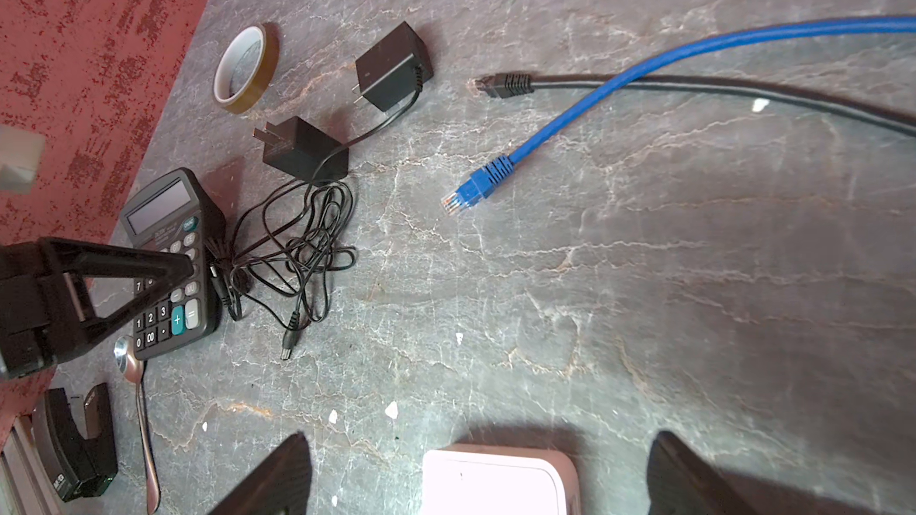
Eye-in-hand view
Measured in the wrist cam image, the plug located at x=296, y=145's vertical distance from the end effector's aim line is 15 mm up.
The calculator located at x=171, y=218 lies roughly 404 mm from the fingertips.
The plug located at x=296, y=145 is positioned to the gripper's left.
In this image, the depth of the plug located at x=296, y=145 is roughly 272 mm.
